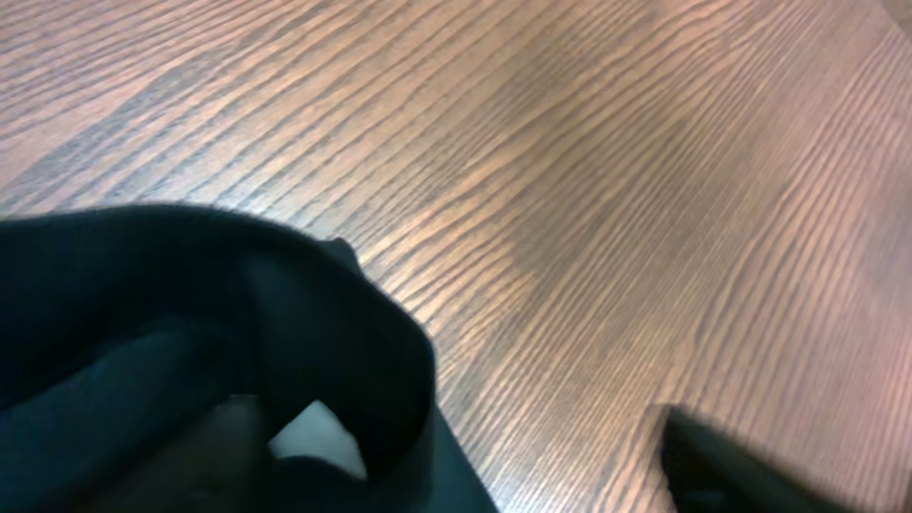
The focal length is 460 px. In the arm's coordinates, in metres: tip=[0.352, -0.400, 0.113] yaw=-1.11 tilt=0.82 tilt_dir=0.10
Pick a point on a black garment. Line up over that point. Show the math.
Black garment: at (178, 307)
Going straight down, the gripper lands at: (362, 409)
Gap right in the picture ~ -0.075 m
Gap up in the picture ~ 0.038 m
Picture right, in the arm's axes = (cos(yaw), sin(yaw)) = (cos(-1.11), sin(-1.11)) = (0.445, -0.896)
Picture up, in the arm's axes = (-sin(yaw), cos(yaw)) = (0.896, 0.445)
Move = gap right * picture right + gap up * picture up = -0.075 * (0.445, -0.896) + 0.038 * (0.896, 0.445) = (0.001, 0.084) m
Goal = tip + move = (0.352, -0.400) + (0.001, 0.084) = (0.353, -0.316) m
Distance to move = sqrt(0.001**2 + 0.084**2) = 0.084 m
Lined up to begin with (within 0.02 m)? 0.084 >= 0.02, so no
